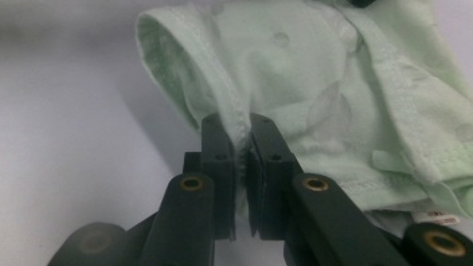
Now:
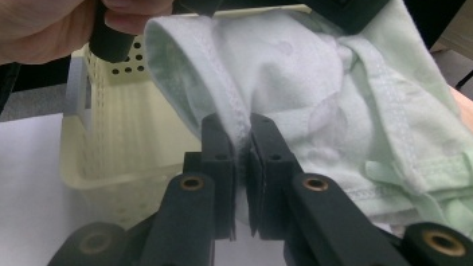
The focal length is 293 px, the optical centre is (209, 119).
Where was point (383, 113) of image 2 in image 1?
moved
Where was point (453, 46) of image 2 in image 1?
out of view
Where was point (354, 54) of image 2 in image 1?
moved
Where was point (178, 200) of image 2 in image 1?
on the gripper
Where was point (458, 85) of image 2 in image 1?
out of view
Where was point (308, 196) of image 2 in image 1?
on the gripper
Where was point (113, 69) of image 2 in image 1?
out of view
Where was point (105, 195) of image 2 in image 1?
out of view
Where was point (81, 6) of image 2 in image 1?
out of view
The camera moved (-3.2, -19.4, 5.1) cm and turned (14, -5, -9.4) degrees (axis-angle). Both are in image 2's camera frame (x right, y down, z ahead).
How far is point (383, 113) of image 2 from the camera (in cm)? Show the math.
Same point in image 1: it moved, so can't triangulate
Estimated depth: about 10.0 cm
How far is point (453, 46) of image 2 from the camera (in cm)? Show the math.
Same point in image 1: out of view, so can't triangulate
Estimated depth: about 124.5 cm
